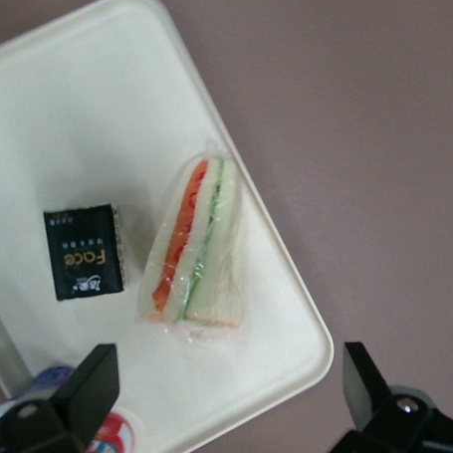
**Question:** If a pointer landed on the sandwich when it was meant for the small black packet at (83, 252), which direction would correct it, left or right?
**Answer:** Left

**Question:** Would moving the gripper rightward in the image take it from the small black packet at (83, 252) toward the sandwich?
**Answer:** Yes

